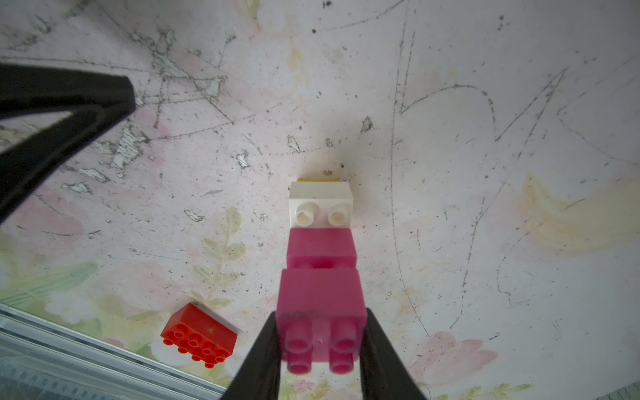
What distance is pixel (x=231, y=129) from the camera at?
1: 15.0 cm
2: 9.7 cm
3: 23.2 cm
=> 1
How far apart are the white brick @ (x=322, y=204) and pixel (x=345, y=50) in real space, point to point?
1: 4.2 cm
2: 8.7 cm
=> 2
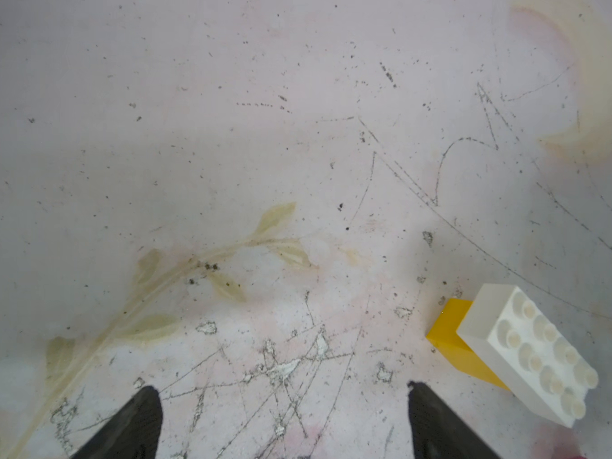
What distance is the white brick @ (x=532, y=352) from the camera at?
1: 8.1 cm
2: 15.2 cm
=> 2
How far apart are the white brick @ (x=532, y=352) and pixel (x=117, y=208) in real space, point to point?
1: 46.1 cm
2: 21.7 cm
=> 2
